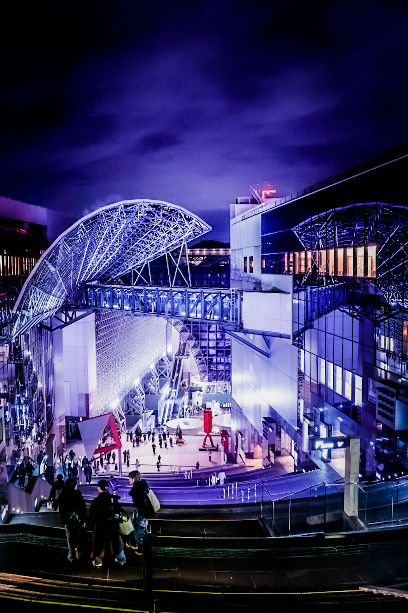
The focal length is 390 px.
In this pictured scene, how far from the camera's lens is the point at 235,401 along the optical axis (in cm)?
3385

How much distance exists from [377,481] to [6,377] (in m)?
18.8

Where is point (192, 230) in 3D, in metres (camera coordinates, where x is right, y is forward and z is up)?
(-0.73, 24.23, 4.76)

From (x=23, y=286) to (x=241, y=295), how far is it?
11.2 m

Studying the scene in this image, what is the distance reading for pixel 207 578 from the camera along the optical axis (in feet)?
20.5

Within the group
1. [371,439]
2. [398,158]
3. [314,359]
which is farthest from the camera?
[314,359]

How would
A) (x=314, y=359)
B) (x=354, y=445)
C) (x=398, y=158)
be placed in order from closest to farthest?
(x=354, y=445) < (x=398, y=158) < (x=314, y=359)

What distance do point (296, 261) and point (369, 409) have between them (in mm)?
9704

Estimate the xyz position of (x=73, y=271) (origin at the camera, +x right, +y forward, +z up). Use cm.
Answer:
(-855, 2541, 230)

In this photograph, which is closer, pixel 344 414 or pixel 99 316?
pixel 344 414

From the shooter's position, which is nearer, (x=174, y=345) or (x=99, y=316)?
(x=99, y=316)

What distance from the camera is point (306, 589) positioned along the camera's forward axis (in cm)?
601

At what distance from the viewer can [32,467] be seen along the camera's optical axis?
597 inches

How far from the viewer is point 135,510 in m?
6.29

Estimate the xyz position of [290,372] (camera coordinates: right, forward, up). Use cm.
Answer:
(503, 2277, -379)

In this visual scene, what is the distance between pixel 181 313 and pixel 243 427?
11.9 meters

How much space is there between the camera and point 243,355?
31.3 m

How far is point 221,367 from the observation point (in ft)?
146

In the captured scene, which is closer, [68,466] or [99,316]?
[68,466]

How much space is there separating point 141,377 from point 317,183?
3819 cm

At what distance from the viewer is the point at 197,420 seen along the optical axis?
114ft

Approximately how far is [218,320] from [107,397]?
19948 mm

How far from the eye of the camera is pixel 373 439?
60.0 ft
